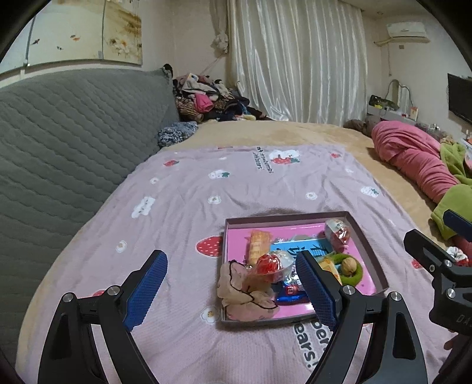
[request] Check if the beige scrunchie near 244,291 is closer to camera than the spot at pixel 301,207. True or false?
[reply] True.
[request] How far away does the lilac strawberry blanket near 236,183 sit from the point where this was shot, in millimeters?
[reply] Approx. 563 mm.
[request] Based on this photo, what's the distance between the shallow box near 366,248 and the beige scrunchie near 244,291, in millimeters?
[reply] Approx. 281 mm.
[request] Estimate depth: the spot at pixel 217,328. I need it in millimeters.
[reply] Approx. 237 mm.
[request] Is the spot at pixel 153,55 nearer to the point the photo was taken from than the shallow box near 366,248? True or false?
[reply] False.
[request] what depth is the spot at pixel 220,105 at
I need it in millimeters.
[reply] Approx. 1600 mm.
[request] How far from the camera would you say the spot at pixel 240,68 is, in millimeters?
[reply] Approx. 1938 mm.
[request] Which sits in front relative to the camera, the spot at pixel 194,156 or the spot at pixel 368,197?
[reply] The spot at pixel 368,197.
